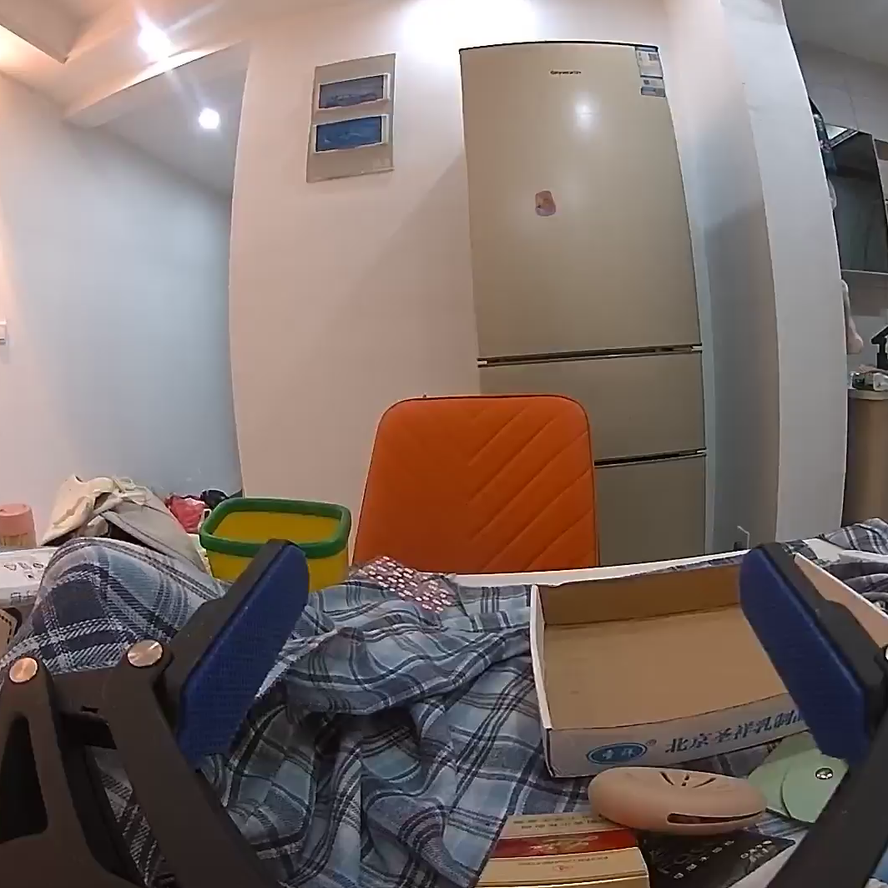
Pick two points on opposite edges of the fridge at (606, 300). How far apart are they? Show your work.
Actual span ≈ 51.5 cm
Endpoints: (475, 308), (696, 296)
Span in the image = √((696 − 475)² + (308 − 296)²) = 221 px
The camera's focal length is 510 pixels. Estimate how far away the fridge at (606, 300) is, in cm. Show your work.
Depth = focal length × actual span / span in the image = 510 × 51.5 / 221 = 118.8 cm
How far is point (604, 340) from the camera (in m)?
1.141
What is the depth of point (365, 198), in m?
1.612
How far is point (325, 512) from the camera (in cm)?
47.0
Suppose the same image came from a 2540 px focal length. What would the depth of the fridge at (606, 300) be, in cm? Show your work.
Depth = focal length × actual span / span in the image = 2540 × 51.5 / 221 = 591.9 cm
